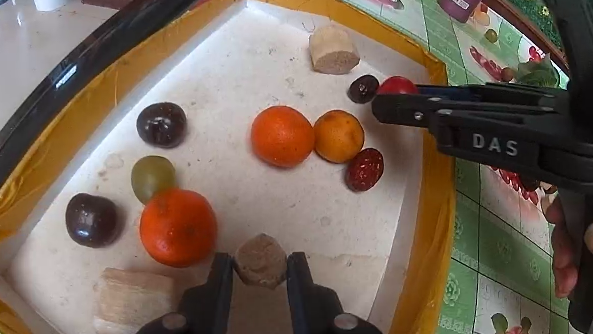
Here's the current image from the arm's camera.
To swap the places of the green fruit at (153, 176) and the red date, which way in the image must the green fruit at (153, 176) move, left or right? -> right
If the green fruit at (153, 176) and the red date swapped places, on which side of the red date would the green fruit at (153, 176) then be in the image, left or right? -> right
